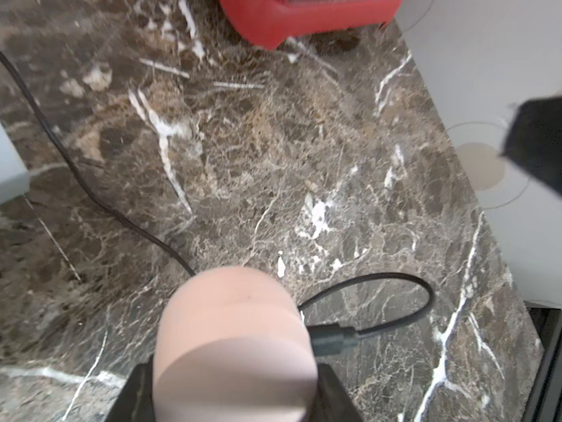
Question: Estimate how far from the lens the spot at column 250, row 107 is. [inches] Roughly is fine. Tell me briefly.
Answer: It's about 9 in away.

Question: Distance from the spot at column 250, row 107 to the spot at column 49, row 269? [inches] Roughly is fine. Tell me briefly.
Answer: They're about 6 in apart.

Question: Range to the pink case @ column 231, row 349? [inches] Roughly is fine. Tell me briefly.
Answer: Around 3 in.

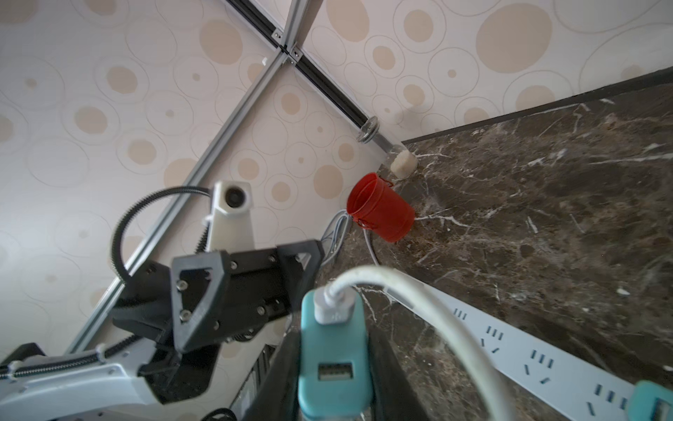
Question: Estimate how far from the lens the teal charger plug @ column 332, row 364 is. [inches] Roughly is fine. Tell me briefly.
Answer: It's about 3 in away.

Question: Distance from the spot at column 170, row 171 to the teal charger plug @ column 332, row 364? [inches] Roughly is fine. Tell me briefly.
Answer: They're about 27 in apart.

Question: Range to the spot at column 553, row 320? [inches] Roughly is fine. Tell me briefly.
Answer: Around 9 in.

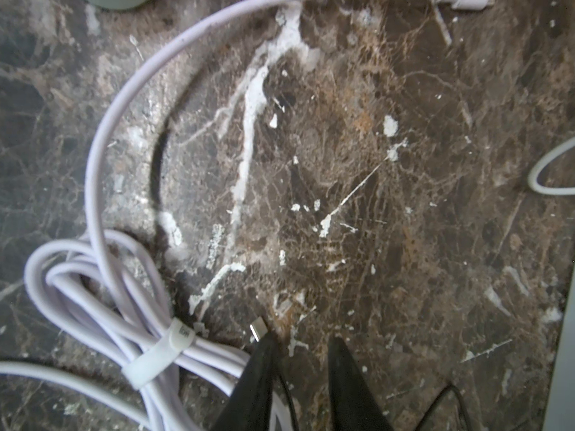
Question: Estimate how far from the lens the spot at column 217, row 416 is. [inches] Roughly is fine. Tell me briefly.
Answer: It's about 5 in away.

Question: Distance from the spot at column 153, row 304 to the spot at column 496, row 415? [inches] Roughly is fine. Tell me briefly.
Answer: They're about 8 in apart.

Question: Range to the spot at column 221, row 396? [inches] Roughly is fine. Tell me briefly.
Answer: Around 5 in.

